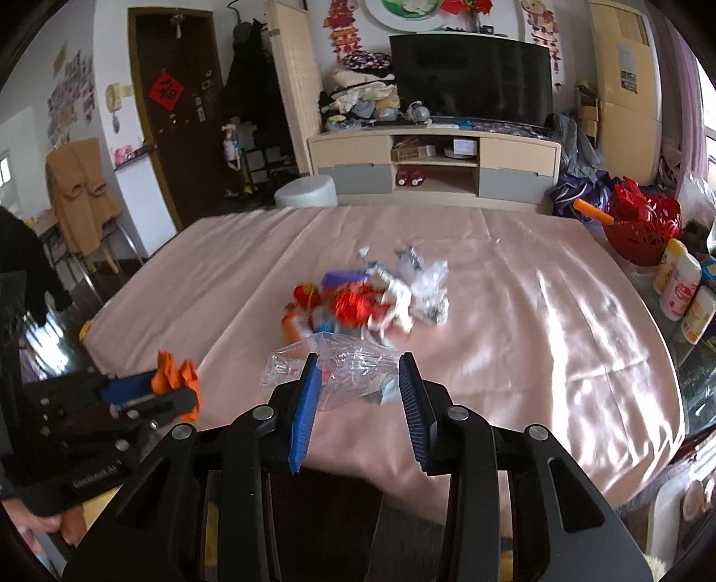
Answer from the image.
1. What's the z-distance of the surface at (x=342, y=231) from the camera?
0.51 metres
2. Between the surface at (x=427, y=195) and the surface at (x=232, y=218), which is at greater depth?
the surface at (x=427, y=195)
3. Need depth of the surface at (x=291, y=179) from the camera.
1.89 metres
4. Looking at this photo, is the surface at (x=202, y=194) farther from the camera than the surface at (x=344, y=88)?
yes
